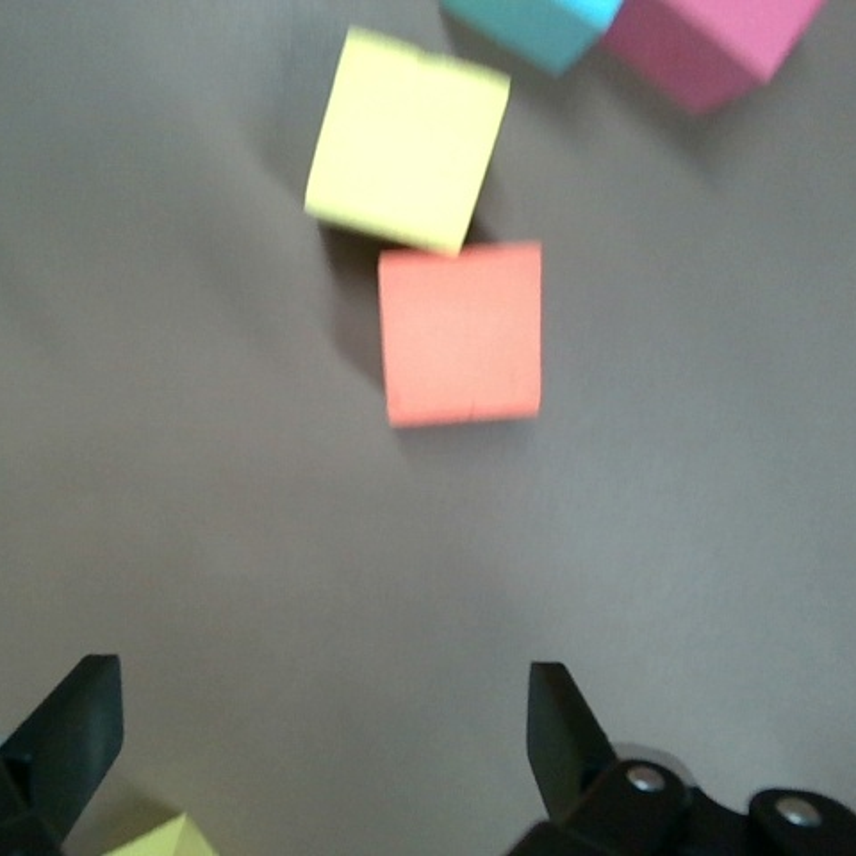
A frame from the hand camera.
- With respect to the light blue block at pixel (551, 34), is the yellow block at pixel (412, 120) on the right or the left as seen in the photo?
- left
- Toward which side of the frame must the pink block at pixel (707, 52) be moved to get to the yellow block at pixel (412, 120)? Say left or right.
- left
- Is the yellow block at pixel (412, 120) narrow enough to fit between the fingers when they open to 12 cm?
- yes
